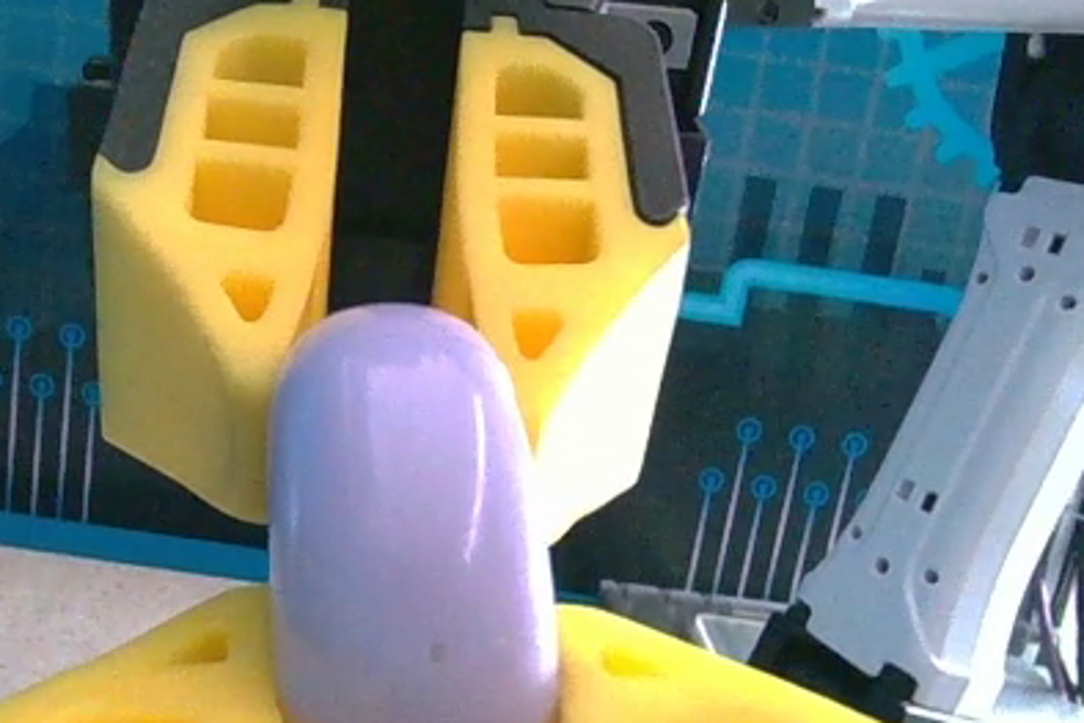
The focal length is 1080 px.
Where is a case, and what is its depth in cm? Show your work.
Location: (414, 606)
Edge pixels: (274, 629), (557, 605)
Size in pixels = sqrt((557 - 274)^2 + (629 - 605)^2) = 284 px
True size ≈ 1.9 cm
Distance = focal length * true size / size in pixels = 1080 * 1.9 / 284 = 7.2 cm
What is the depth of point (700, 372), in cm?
71.6
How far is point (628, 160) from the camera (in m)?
0.12
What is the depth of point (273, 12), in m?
0.14
